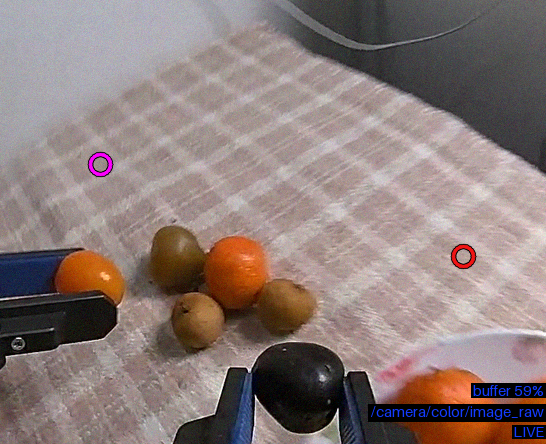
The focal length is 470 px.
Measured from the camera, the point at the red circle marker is 24.7 centimeters away.
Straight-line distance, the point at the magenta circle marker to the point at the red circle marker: 26.7 centimeters.
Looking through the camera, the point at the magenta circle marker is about 34.7 centimeters away.
